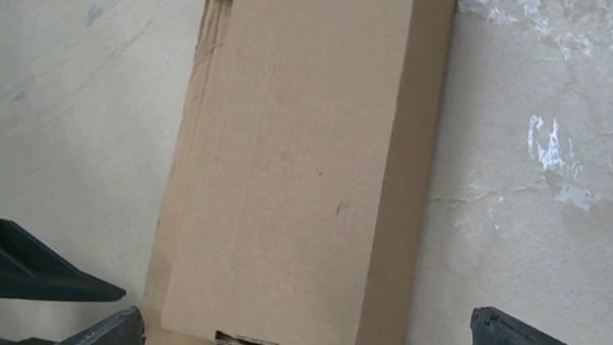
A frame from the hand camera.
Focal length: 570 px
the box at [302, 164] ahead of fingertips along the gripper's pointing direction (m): 0.093
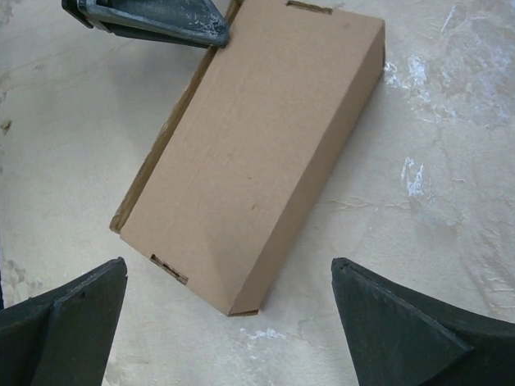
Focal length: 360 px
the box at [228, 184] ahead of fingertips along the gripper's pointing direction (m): 0.072
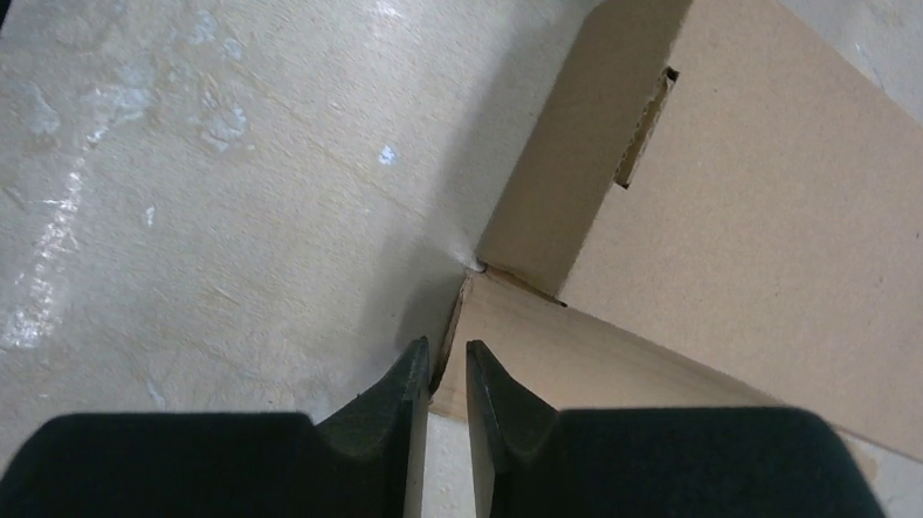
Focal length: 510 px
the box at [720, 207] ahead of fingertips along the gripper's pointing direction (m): 0.018
